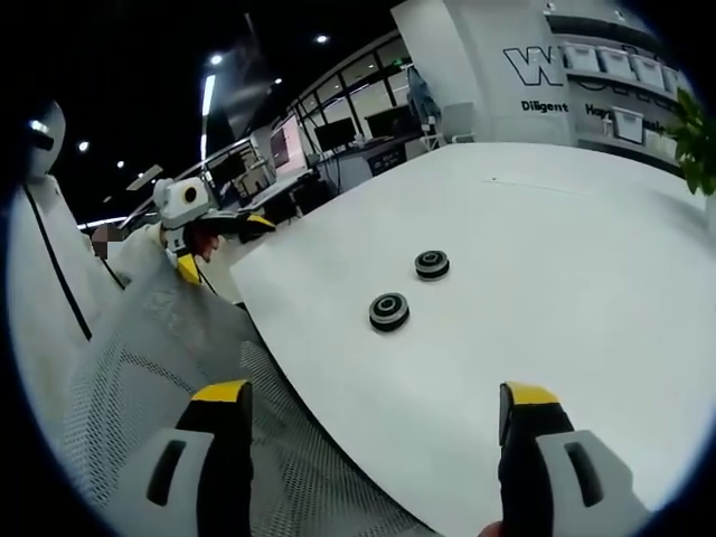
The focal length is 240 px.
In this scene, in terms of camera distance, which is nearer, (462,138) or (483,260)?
(483,260)

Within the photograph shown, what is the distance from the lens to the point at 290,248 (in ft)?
1.75

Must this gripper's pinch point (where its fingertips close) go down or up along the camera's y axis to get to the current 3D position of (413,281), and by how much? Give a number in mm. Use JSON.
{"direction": "up", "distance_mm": 55}

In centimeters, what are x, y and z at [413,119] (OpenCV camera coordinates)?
(51.2, -175.5, 220.3)

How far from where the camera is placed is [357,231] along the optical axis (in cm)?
48.0

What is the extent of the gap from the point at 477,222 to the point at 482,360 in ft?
0.84

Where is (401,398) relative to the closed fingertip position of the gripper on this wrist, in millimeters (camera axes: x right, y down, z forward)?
(24, 41, 52)

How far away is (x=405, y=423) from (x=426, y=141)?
8.562 ft

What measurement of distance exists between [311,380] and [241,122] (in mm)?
1008

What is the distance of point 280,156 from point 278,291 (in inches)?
30.00

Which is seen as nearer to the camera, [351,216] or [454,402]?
[454,402]

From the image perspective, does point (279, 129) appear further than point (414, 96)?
No

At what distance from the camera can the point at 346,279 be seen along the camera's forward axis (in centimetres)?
35.1

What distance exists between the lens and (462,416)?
0.15 metres

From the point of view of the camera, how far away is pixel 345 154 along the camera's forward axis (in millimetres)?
2240

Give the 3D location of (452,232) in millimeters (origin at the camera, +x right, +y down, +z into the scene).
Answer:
(135, -70, 357)

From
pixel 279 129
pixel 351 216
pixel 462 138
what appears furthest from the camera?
pixel 462 138

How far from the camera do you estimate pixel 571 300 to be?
0.18m

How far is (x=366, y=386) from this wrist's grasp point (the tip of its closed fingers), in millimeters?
83

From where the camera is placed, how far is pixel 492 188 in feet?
1.48

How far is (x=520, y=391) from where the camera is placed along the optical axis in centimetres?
7.8

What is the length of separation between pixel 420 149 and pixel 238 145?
14.952ft

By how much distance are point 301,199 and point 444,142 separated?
1852 millimetres

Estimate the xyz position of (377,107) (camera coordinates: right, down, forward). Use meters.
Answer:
(0.168, -2.831, 3.271)

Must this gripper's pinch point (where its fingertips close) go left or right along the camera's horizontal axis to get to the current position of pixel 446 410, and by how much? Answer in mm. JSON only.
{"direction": "right", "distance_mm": 57}

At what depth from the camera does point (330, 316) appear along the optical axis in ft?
0.97

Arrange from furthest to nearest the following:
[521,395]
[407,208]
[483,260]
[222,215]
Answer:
1. [407,208]
2. [222,215]
3. [483,260]
4. [521,395]
